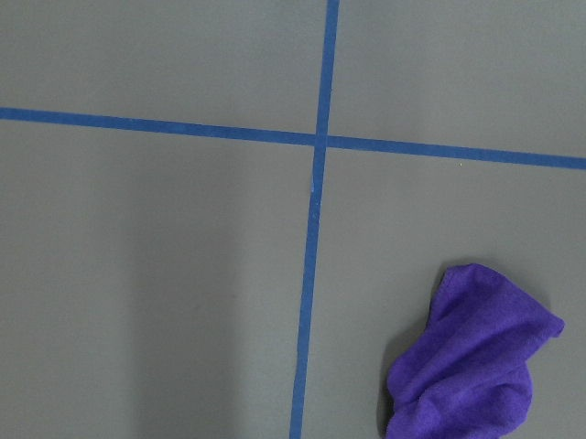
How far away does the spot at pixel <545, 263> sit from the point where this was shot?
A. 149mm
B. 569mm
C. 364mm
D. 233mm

C

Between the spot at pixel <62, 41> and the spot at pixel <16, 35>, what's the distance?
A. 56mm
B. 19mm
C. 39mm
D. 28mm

C

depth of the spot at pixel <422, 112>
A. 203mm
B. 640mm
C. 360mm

C

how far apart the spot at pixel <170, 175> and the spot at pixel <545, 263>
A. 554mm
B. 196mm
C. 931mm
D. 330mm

D

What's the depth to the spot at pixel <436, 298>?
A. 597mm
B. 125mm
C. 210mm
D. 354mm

D

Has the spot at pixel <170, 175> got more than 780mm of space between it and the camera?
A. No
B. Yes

A

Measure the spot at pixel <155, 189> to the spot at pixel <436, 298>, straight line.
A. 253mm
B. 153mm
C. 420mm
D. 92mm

A

